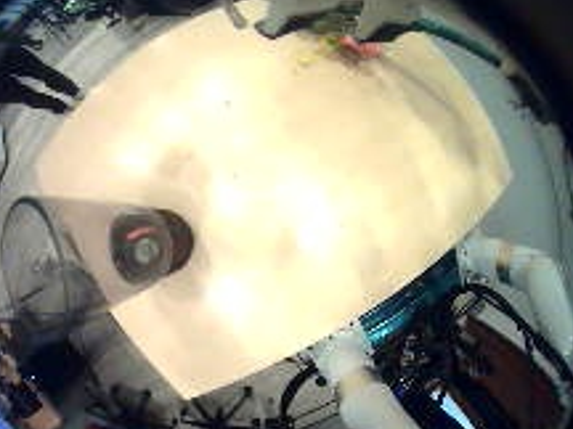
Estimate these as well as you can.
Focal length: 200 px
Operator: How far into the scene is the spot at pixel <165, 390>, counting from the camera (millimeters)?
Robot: 871 mm.
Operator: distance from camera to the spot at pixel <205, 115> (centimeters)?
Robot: 34.2 cm.
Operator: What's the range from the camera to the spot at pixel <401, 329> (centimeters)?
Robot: 43.8 cm.
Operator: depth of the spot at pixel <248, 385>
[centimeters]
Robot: 99.2 cm.
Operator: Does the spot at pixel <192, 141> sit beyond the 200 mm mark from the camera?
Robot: Yes.
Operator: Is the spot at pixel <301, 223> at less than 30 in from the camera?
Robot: Yes.
